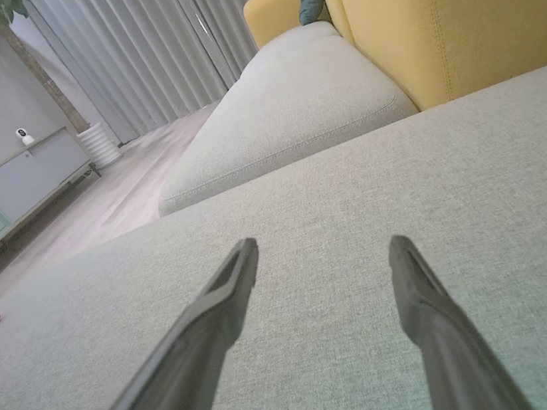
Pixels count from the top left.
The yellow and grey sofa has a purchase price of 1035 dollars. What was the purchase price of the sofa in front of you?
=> The sofa's purchase price was 1035 dollars.
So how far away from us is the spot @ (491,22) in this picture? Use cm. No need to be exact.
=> Estimated at 41 cm.
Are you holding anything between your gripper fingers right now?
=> No, there is nothing between my gripper fingers.
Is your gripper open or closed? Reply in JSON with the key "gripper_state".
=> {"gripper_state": "open"}
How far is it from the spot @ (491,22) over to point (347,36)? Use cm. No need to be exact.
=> It's about 122 cm.
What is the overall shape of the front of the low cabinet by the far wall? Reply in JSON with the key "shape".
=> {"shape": "rectangular"}
